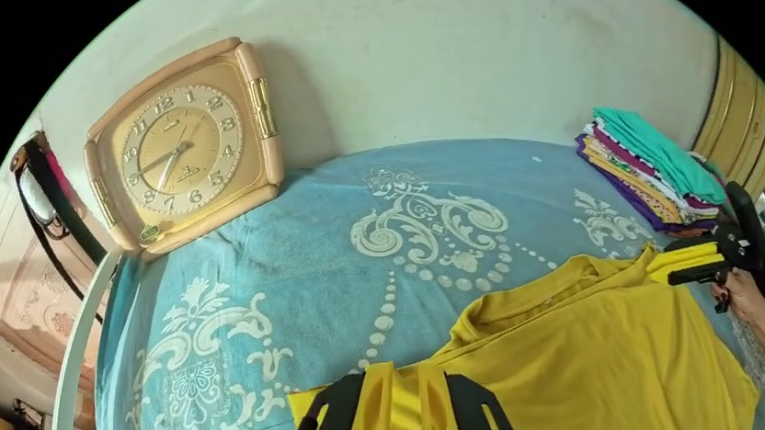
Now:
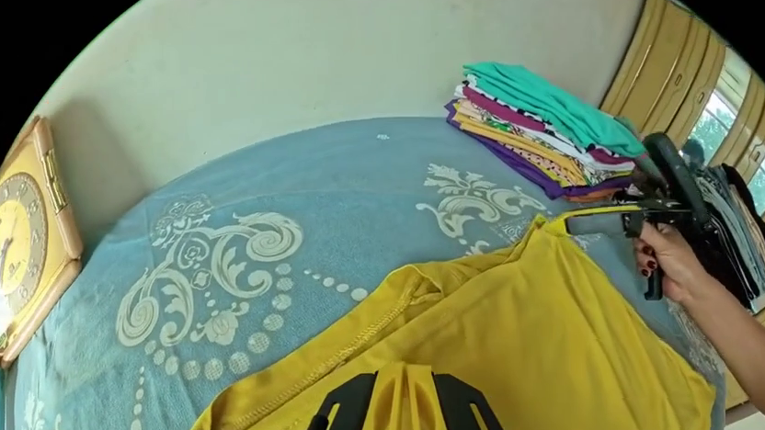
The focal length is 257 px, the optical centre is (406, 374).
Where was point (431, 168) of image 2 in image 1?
[576, 192]
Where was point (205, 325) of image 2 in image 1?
[451, 257]
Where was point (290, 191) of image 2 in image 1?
[486, 187]
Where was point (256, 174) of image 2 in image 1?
[450, 166]
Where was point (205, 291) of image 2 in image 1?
[444, 237]
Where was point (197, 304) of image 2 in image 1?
[440, 243]
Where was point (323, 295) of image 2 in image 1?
[531, 260]
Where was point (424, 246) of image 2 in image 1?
[584, 246]
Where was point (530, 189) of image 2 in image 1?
[641, 221]
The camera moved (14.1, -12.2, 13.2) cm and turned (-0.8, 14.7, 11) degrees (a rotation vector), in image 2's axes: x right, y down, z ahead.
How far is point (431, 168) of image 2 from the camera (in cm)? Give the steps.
Same point in image 1: (576, 192)
Lens distortion: too large to triangulate
Estimated depth: about 35.8 cm
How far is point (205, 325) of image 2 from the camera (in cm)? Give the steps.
Same point in image 1: (451, 257)
Lens distortion: too large to triangulate
Estimated depth: about 20.5 cm
